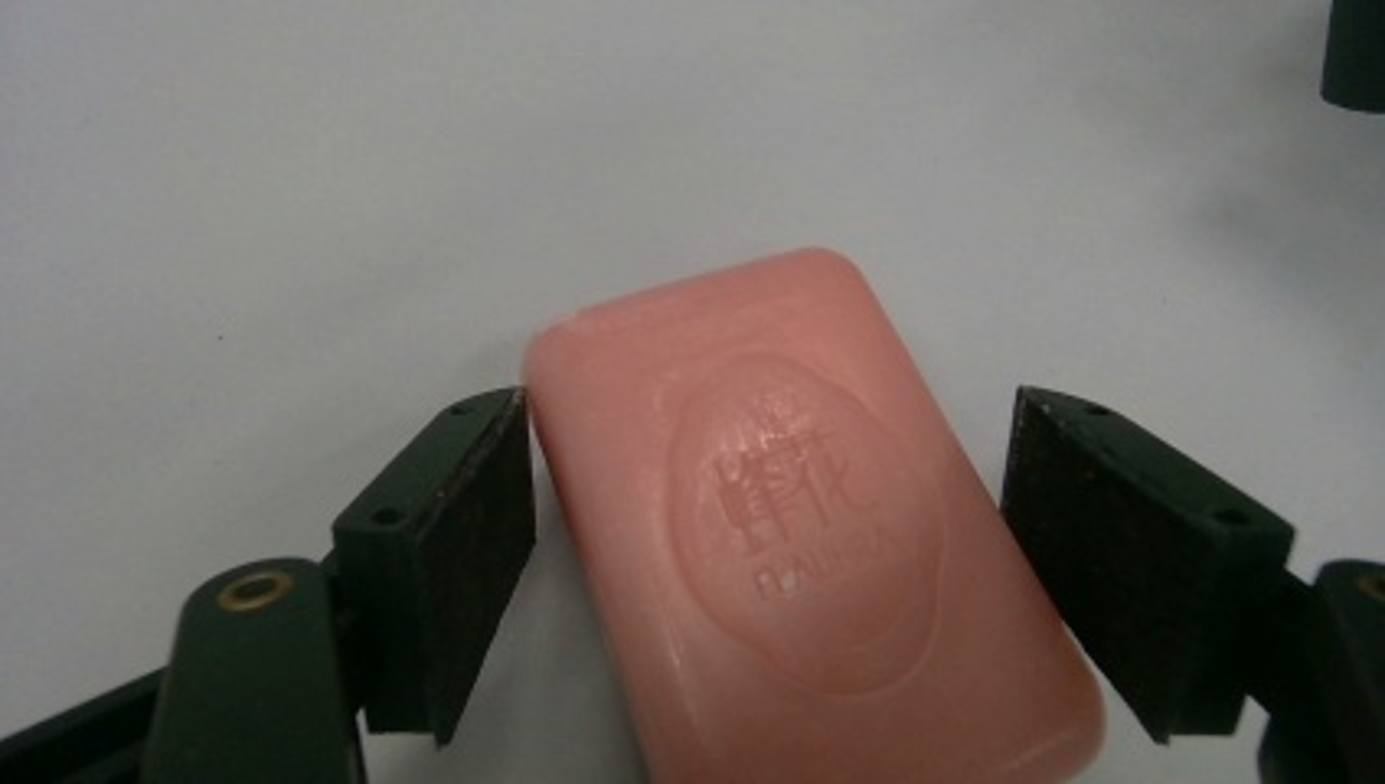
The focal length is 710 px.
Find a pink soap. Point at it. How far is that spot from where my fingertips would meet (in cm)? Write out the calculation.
Where the fingertips would meet: pixel (753, 439), depth ≈ 11.4 cm
Pink soap: pixel (844, 648), depth ≈ 8.1 cm
Forward = object depth − fingertip depth = 8.1 − 11.4 = -3.3 cm
Right of the fingertips ≈ 0.8 cm
Down from the fingertips ≈ 2.2 cm
Distance = √(forward² + right² + down²) = √((-3.3)² + 0.8² + 2.2²) = 4.0 cm
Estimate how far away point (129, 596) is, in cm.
10.4
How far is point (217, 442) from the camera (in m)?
0.114
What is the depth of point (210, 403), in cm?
11.7
